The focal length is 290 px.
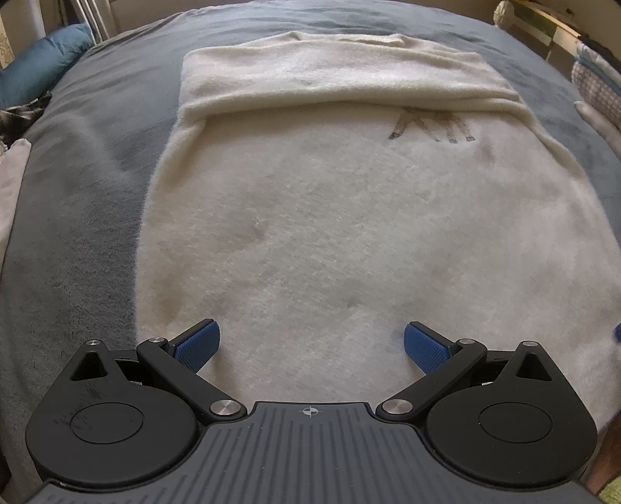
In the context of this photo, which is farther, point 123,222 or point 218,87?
point 218,87

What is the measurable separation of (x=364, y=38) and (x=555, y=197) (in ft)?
1.165

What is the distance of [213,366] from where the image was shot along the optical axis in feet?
0.477

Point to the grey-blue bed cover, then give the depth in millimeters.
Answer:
(78, 233), 192 millimeters

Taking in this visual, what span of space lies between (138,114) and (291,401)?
0.348 m

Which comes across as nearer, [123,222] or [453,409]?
[453,409]

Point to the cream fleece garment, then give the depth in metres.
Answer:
(349, 233), 0.185 metres

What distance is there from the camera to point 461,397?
0.063m

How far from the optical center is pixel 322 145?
222 mm

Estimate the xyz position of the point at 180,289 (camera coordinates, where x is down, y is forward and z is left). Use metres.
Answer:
(0.021, 0.164, 0.080)

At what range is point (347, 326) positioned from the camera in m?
0.158

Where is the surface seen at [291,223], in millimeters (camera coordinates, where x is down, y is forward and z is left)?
(-21, 188, 13)

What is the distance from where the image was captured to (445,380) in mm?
72

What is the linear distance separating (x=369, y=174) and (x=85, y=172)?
284 millimetres

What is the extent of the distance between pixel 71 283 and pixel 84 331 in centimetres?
4.5

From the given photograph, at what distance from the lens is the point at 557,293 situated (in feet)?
0.546

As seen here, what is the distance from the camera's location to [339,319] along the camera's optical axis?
16.0cm

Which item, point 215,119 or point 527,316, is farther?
point 215,119

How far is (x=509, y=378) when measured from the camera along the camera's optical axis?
0.065 metres
